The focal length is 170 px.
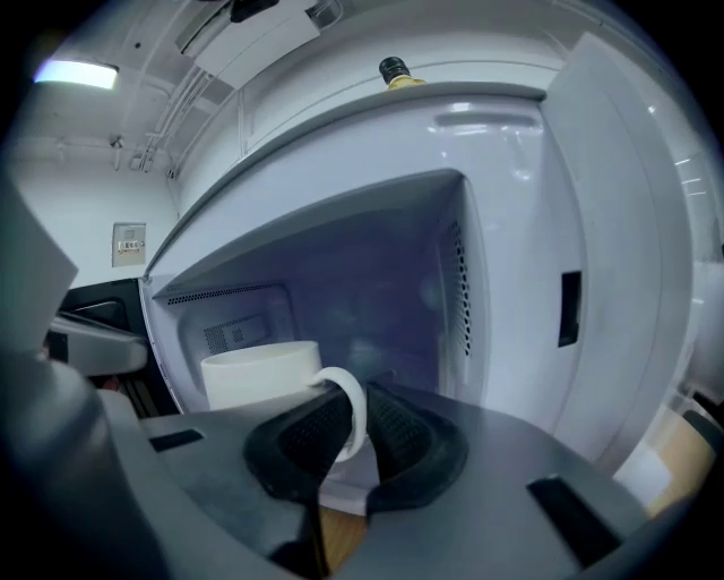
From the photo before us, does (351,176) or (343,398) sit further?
(343,398)

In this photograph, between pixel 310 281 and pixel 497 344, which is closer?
pixel 497 344

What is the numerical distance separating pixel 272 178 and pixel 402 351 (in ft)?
1.008

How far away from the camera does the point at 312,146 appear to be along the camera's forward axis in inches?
1.75

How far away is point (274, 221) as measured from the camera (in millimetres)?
54

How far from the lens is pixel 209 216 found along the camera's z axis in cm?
6.2

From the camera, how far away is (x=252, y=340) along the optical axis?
281 mm

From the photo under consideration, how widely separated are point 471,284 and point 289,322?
36.8cm

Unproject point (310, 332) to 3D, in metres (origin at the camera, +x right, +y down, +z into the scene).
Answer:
(-0.114, 0.083, 0.368)

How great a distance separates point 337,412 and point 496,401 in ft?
0.257

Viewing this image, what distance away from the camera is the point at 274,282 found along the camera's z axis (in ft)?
1.074

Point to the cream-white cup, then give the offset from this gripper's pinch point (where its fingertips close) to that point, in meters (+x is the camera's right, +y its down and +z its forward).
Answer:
[257,374], offset (-0.052, -0.008, -0.024)

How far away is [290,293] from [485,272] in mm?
373

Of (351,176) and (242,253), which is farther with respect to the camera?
(242,253)

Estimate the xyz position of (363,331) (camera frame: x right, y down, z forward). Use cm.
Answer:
(0.4, 7.2, 33.7)

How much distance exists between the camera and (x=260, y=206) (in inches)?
2.11

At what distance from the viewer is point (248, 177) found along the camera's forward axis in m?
0.053

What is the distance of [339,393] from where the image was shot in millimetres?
91
